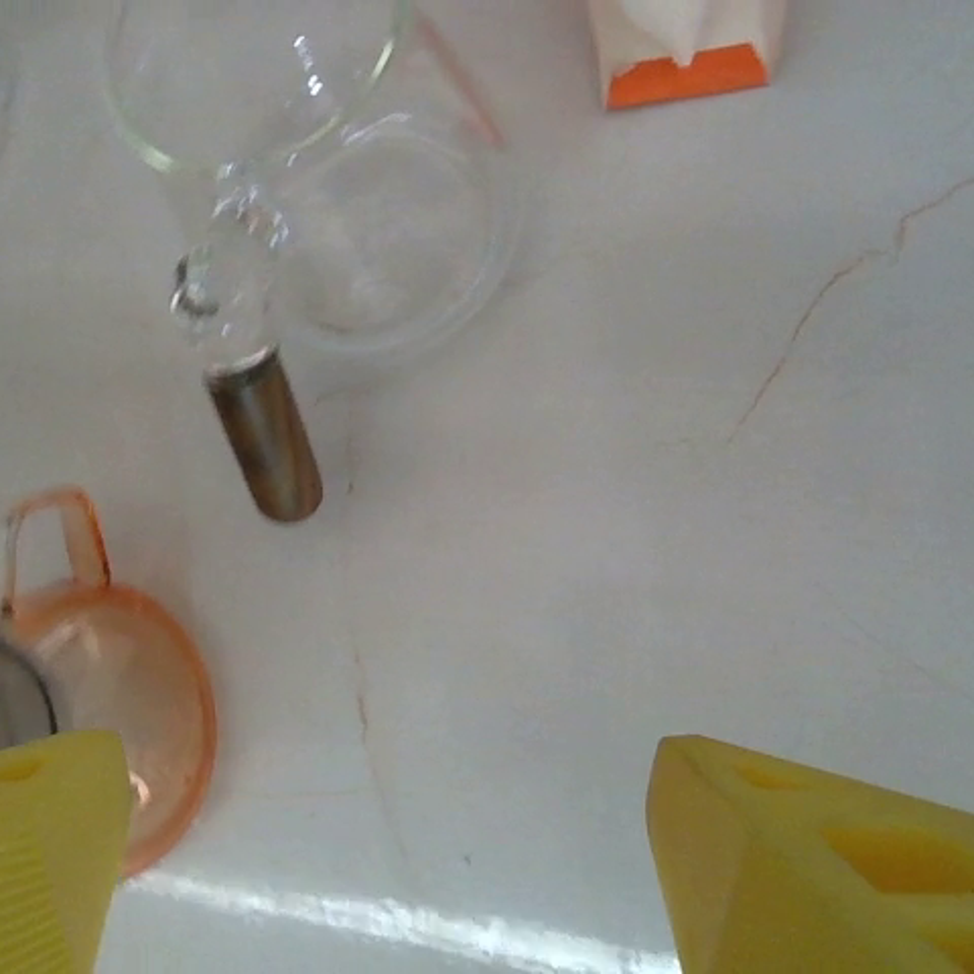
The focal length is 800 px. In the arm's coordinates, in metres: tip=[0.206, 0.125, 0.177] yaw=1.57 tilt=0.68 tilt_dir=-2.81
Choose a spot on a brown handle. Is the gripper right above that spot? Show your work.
Brown handle: pixel (264, 437)
Where the gripper would land: (518, 679)
Error right in the image ≈ -0.058 m
Error up in the image ≈ 0.065 m
Image right, in the arm's axes = (cos(yaw), sin(yaw)) = (cos(1.57), sin(1.57)) = (0.001, 1.000)
Image up, in the arm's axes = (-sin(yaw), cos(yaw)) = (-1.000, 0.001)
Move = error right * image right + error up * image up = -0.058 * (0.001, 1.000) + 0.065 * (-1.000, 0.001) = (-0.065, -0.058) m
Target = tip + move = (0.206, 0.125) + (-0.065, -0.058) = (0.141, 0.067) m
Distance to move = sqrt((-0.065)^2 + (-0.058)^2) = 0.087 m
Lined up (within 0.02 m)? 0.087 >= 0.02, so no
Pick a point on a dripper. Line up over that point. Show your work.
Dripper: pixel (128, 711)
Where the gripper would land: (518, 679)
Error right in the image ≈ -0.136 m
Error up in the image ≈ -0.015 m
Image right, in the arm's axes = (cos(yaw), sin(yaw)) = (cos(1.57), sin(1.57)) = (0.001, 1.000)
Image up, in the arm's axes = (-sin(yaw), cos(yaw)) = (-1.000, 0.001)
Move = error right * image right + error up * image up = -0.136 * (0.001, 1.000) + (-0.015) * (-1.000, 0.001) = (0.015, -0.136) m
Target = tip + move = (0.206, 0.125) + (0.015, -0.136) = (0.221, -0.011) m
Distance to move = sqrt(0.015^2 + (-0.136)^2) = 0.137 m
Lined up before moving (within 0.02 m)? 0.137 >= 0.02, so no
